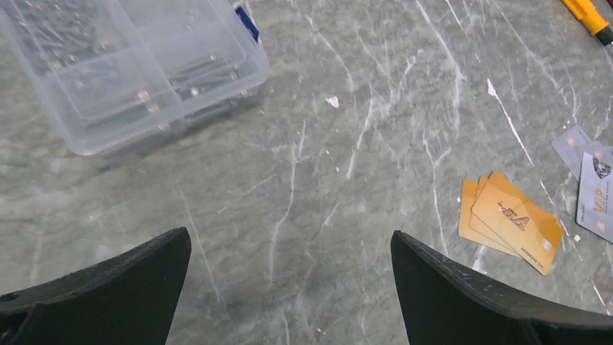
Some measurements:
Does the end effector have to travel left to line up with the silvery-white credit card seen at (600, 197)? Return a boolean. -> False
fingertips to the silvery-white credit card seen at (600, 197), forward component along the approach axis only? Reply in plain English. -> The approach-axis offset between the TCP and the silvery-white credit card seen at (600, 197) is 140mm.
